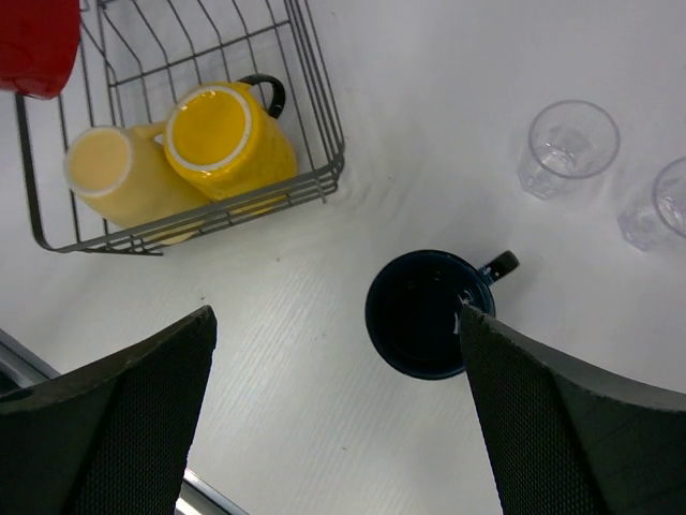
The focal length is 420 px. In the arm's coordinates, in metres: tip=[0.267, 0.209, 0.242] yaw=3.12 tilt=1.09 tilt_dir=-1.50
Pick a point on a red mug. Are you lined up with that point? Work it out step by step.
Red mug: at (39, 29)
Where the gripper would land if it went straight down: (372, 334)
Error right in the picture: about -0.169 m
Error up in the picture: about 0.161 m
Picture right, in the arm's axes = (cos(yaw), sin(yaw)) = (cos(3.12), sin(3.12)) = (-1.000, 0.022)
Picture up, in the arm's axes = (-sin(yaw), cos(yaw)) = (-0.022, -1.000)
Move = error right * picture right + error up * picture up = -0.169 * (-1.000, 0.022) + 0.161 * (-0.022, -1.000) = (0.165, -0.165) m
Target = tip + move = (0.267, 0.209) + (0.165, -0.165) = (0.432, 0.044) m
Length of the move = sqrt(0.165^2 + (-0.165)^2) = 0.233 m
Lined up (within 0.02 m)? 0.233 >= 0.02, so no
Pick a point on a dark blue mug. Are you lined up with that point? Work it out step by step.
Dark blue mug: at (418, 295)
Where the gripper would land if it went straight down: (372, 334)
Error right in the picture: about 0.035 m
Error up in the picture: about 0.036 m
Picture right, in the arm's axes = (cos(yaw), sin(yaw)) = (cos(3.12), sin(3.12)) = (-1.000, 0.022)
Picture up, in the arm's axes = (-sin(yaw), cos(yaw)) = (-0.022, -1.000)
Move = error right * picture right + error up * picture up = 0.035 * (-1.000, 0.022) + 0.036 * (-0.022, -1.000) = (-0.036, -0.035) m
Target = tip + move = (0.267, 0.209) + (-0.036, -0.035) = (0.231, 0.174) m
Length of the move = sqrt((-0.036)^2 + (-0.035)^2) = 0.050 m
Lined up (within 0.02 m)? 0.050 >= 0.02, so no
